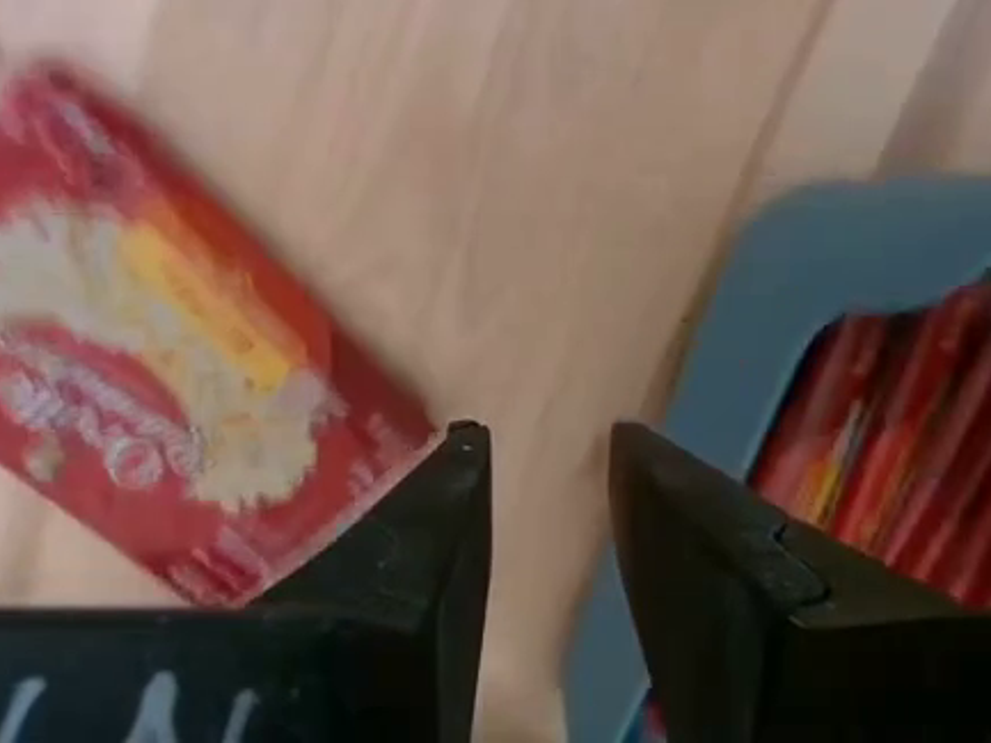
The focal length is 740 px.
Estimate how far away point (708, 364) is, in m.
0.238
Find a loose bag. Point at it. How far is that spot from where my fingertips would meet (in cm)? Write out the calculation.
Where the fingertips would meet: at (557, 468), depth ≈ 11.0 cm
Loose bag: at (94, 344), depth ≈ 22.5 cm
Forward = object depth - fingertip depth = 22.5 - 11.0 = 11.5 cm
Right of the fingertips ≈ -13.1 cm
Down from the fingertips ≈ -1.7 cm
Straight-line distance = sqrt(forward^2 + right^2 + down^2) = sqrt(11.5^2 + (-13.1)^2 + (-1.7)^2) = 17.5 cm
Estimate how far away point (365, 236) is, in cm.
23.7
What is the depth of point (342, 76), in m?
0.221
